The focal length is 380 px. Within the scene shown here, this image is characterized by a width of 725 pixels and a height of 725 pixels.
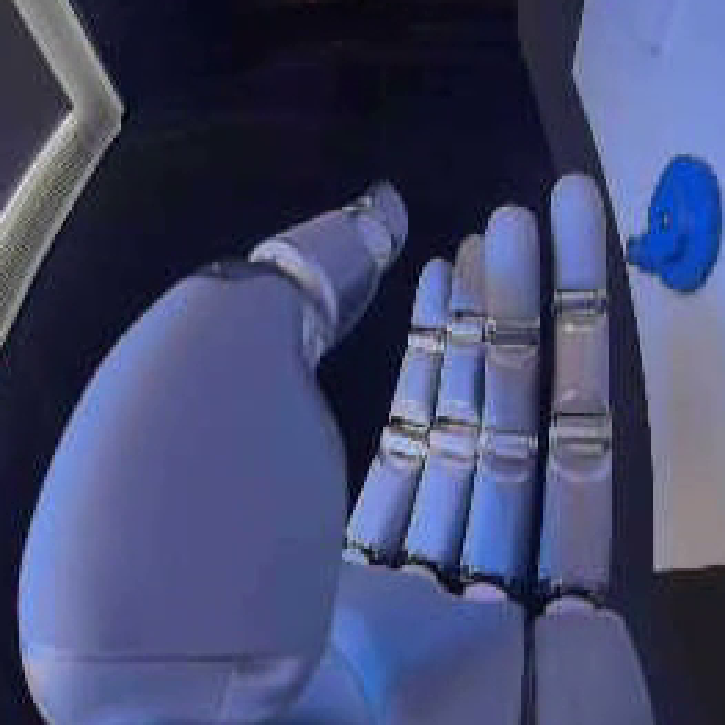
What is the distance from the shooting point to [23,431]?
2.455 feet

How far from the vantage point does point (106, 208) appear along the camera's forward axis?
3.257ft

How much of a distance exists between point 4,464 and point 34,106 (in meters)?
1.002

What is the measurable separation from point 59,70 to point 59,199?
401mm

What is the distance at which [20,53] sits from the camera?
0.749m

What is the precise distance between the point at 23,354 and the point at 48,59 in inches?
33.96

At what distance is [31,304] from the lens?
0.900m

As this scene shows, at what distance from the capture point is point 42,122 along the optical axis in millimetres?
915

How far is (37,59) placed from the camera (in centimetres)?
81.3

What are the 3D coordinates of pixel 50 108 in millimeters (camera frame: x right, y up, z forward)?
(-1123, 745, 927)

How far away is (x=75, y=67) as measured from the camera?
3.038 feet

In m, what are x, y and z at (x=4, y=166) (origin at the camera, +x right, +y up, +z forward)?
(-1.218, 0.536, 0.826)

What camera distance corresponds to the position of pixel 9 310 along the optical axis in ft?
2.798

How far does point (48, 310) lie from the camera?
879 millimetres

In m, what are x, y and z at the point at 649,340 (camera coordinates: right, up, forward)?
(0.191, 0.010, 0.208)
